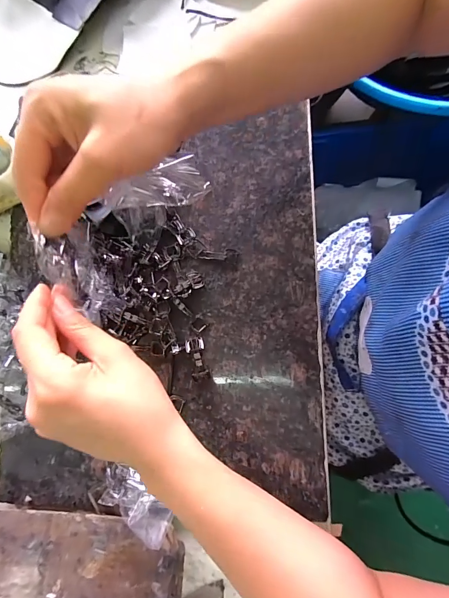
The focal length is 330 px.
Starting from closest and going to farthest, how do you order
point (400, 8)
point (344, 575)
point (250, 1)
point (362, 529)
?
1. point (344, 575)
2. point (400, 8)
3. point (250, 1)
4. point (362, 529)

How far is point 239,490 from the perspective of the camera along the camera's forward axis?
0.22 m

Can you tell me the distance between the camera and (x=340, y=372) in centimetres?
40.6

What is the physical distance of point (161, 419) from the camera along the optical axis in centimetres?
20.0

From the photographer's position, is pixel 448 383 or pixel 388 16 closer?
pixel 448 383

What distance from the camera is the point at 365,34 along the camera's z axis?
0.861 ft

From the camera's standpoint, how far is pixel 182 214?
375 mm

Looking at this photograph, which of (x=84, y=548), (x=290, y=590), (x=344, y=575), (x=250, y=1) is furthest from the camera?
(x=250, y=1)

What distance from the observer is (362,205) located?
0.98m

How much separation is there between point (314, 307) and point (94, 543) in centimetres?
31.6

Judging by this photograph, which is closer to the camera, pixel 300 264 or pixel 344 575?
pixel 344 575

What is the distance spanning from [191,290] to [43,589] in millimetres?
321

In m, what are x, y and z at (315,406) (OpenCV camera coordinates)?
(0.089, 0.110, 0.337)

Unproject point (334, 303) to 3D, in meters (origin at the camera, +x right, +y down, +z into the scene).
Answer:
(0.135, 0.007, 0.428)

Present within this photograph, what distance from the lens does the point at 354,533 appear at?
3.449 ft

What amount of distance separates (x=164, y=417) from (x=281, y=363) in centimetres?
17.0

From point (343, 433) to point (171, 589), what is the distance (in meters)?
0.26

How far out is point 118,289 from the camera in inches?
13.89

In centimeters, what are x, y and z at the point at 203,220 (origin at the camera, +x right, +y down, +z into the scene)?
(-2.6, -8.7, 37.4)

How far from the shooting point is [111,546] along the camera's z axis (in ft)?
0.98

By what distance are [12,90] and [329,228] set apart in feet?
2.63

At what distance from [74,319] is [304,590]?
0.723 feet

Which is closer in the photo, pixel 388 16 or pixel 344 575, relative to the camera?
pixel 344 575
